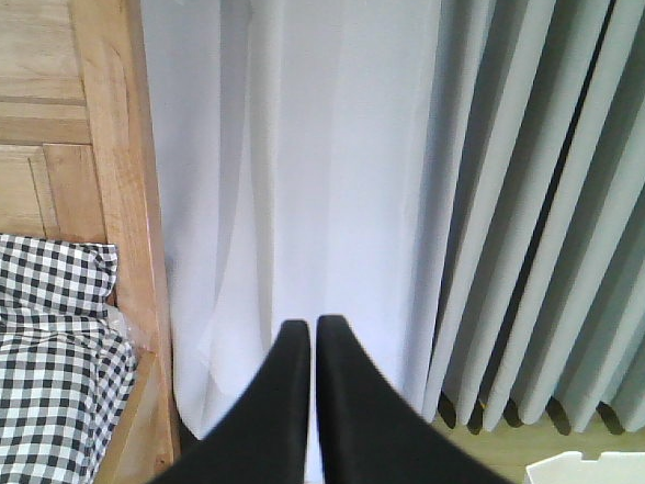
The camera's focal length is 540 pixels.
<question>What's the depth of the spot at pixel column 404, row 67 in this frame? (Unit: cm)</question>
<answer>75.9 cm</answer>
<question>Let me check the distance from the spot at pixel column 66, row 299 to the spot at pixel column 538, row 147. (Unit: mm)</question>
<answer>772 mm</answer>
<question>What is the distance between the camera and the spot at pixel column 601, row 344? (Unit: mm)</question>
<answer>1166 mm</answer>
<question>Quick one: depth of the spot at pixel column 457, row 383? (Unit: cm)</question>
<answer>124.4 cm</answer>
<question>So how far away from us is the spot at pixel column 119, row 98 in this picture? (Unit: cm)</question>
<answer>65.4 cm</answer>
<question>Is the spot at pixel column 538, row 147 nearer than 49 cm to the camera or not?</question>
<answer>no</answer>
